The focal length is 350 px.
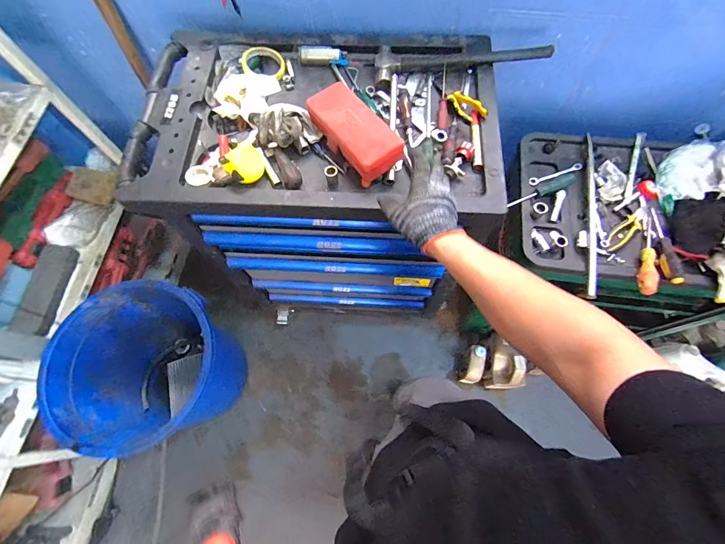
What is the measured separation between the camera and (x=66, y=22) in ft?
3.25

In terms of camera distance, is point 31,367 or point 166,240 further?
point 166,240

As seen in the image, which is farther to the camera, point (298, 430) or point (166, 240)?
point (166, 240)

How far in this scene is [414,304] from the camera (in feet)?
4.32

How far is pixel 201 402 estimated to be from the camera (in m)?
1.44

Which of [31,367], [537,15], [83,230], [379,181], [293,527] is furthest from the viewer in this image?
[293,527]

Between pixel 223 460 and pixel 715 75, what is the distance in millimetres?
1950

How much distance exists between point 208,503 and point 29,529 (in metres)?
0.54

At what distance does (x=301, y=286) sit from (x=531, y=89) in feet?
2.87

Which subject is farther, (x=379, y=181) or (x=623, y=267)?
(x=623, y=267)

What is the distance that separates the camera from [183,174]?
0.70m

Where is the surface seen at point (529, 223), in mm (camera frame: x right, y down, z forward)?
(393, -113, 828)

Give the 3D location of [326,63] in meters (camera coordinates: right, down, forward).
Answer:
(-0.087, -0.497, 0.841)

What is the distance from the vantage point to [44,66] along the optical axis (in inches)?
43.04

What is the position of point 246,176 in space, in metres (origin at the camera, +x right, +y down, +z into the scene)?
(-0.222, -0.182, 0.673)

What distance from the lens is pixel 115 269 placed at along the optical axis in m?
1.32

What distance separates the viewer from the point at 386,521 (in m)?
0.38

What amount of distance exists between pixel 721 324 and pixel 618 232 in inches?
37.18

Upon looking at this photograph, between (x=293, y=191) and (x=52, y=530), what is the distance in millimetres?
1495

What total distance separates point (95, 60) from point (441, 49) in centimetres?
105.0

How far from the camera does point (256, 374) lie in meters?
1.51

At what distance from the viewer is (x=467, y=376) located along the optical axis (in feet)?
4.50

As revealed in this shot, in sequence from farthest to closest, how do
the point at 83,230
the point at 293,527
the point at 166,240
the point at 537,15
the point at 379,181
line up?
the point at 166,240 → the point at 293,527 → the point at 83,230 → the point at 537,15 → the point at 379,181
